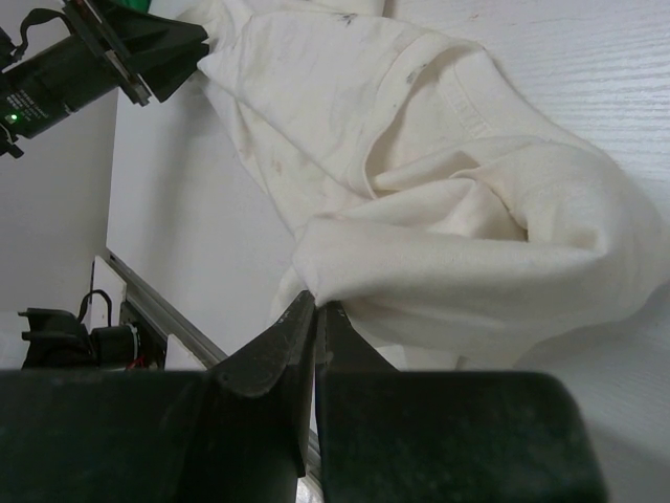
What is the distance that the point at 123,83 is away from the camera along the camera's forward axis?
40.7 cm

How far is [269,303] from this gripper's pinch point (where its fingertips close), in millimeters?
230

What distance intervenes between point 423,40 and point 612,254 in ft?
0.510

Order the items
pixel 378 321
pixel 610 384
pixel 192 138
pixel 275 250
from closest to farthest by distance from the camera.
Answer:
1. pixel 378 321
2. pixel 610 384
3. pixel 275 250
4. pixel 192 138

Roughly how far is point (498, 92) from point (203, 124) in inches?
14.44

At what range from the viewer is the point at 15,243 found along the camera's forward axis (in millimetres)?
736

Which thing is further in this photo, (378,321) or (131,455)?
(378,321)

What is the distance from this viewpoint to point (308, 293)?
14.0 cm

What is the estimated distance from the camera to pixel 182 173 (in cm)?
52.1

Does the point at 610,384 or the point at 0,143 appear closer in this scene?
the point at 610,384

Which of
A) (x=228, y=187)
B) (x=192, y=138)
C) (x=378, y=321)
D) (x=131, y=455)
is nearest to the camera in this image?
(x=131, y=455)

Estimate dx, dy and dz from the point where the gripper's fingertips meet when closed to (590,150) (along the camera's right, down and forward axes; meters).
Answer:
(0.118, -0.064, 0.029)

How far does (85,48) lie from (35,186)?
0.462 m

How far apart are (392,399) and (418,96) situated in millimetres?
228

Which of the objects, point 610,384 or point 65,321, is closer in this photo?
point 610,384

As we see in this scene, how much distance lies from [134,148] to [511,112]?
2.093ft

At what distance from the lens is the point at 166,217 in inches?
21.99

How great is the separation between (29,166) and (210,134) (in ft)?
1.550

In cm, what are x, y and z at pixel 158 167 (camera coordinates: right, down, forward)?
(-25.3, -13.0, 58.4)

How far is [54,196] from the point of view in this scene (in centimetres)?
75.4

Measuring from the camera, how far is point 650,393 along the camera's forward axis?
0.167 meters

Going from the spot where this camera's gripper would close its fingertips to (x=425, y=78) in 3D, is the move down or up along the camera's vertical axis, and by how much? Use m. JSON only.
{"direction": "up", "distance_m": 0.118}

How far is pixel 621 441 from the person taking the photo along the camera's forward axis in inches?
6.86

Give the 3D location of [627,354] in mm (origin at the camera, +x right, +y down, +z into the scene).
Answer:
(125, 41, 173)

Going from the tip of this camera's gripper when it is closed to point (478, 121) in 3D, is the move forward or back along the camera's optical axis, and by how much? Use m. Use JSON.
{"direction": "forward", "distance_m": 0.064}

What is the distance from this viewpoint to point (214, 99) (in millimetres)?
431

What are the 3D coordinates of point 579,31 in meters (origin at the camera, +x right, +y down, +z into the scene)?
(0.114, -0.105, 0.188)
